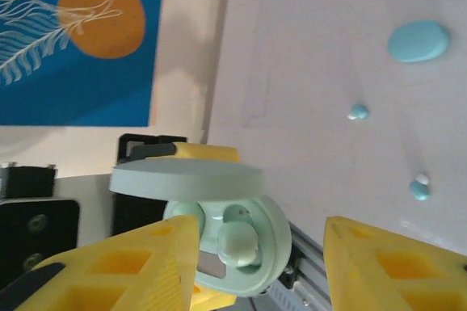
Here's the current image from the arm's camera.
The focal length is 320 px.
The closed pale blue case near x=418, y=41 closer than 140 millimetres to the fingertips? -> No
